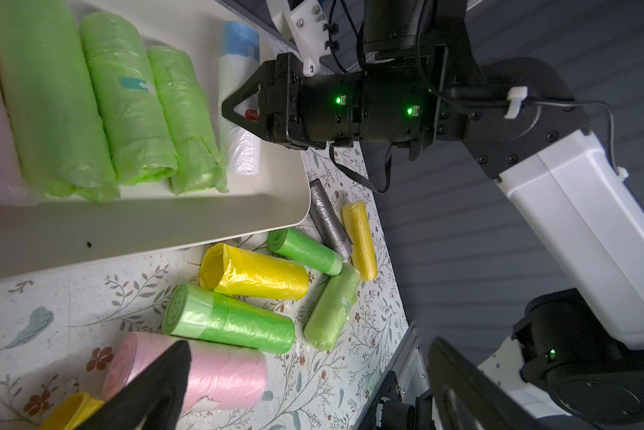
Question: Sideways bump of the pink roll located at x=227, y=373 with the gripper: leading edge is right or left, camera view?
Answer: left

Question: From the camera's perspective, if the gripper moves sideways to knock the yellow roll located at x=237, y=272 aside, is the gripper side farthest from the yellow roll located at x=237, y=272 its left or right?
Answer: right

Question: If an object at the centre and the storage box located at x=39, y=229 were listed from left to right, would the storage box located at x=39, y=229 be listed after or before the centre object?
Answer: before

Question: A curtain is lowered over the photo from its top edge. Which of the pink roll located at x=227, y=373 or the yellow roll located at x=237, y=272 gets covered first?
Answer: the yellow roll

